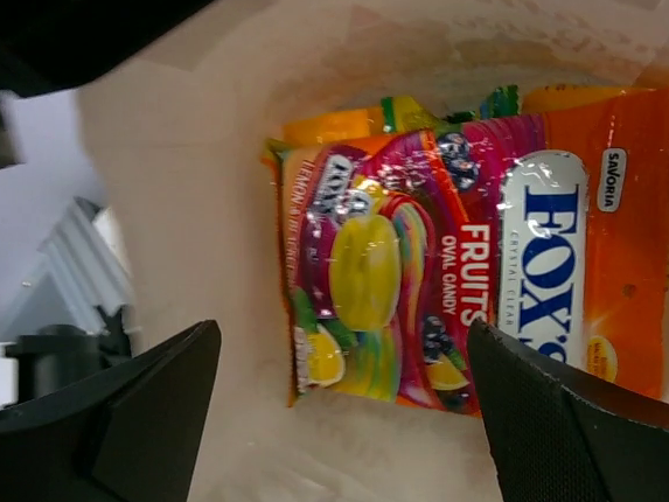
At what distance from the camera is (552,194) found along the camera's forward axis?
0.17 meters

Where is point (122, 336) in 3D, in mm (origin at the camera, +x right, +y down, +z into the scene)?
(-215, 87, 463)

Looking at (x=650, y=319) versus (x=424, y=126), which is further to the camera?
(x=424, y=126)

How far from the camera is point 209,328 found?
0.14m

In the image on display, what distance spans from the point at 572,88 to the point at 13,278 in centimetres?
70.6

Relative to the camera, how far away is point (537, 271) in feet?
0.57

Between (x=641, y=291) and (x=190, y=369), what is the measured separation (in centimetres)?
16.3

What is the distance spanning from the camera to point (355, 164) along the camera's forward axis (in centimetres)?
20.5

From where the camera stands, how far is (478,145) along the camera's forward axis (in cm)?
18.0

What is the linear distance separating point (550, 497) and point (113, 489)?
0.08 m

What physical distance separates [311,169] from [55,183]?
0.51 metres

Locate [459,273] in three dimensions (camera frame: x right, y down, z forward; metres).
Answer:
(0.051, 0.009, 0.187)

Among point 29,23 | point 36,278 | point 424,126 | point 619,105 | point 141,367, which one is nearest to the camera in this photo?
point 141,367

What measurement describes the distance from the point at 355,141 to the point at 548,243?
92mm

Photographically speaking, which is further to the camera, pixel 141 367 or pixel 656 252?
pixel 656 252

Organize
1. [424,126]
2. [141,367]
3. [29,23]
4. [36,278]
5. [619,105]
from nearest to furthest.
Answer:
1. [141,367]
2. [29,23]
3. [619,105]
4. [424,126]
5. [36,278]

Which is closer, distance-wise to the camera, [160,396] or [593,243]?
[160,396]

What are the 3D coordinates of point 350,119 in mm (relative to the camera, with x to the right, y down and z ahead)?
(8, -62, 220)

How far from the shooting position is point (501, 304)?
182mm

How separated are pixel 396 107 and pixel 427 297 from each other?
3.41 inches

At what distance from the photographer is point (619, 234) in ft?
0.56

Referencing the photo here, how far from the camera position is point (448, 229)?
185 millimetres

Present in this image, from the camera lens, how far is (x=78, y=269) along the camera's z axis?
588mm
